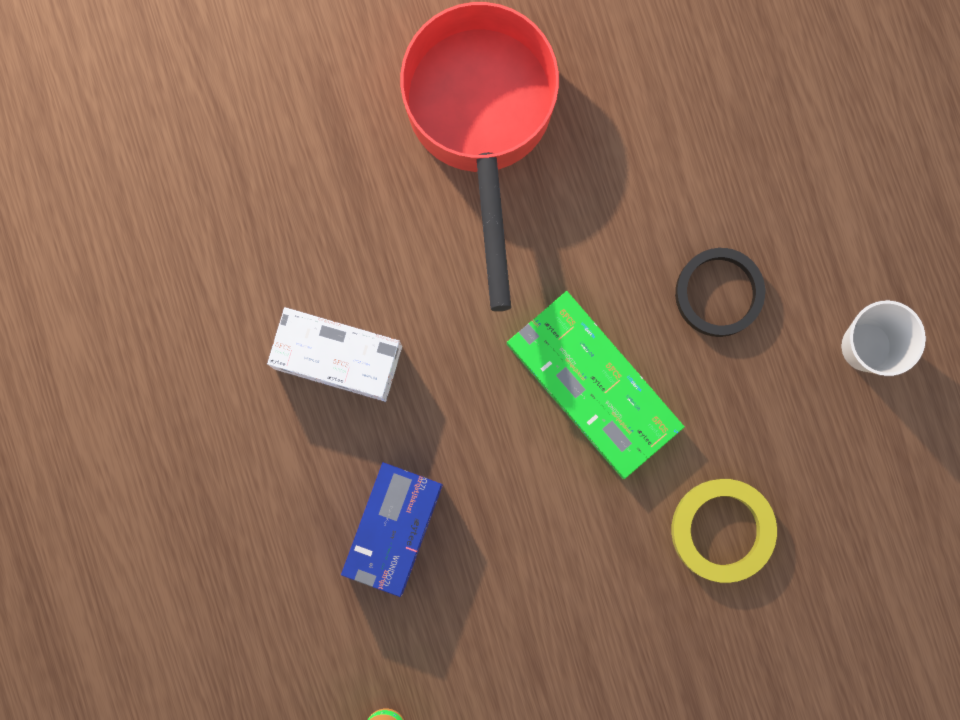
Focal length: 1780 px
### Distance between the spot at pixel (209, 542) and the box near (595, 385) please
~0.46 m

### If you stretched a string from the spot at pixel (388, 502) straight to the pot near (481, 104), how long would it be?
~0.46 m

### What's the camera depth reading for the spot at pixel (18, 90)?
~2.00 m

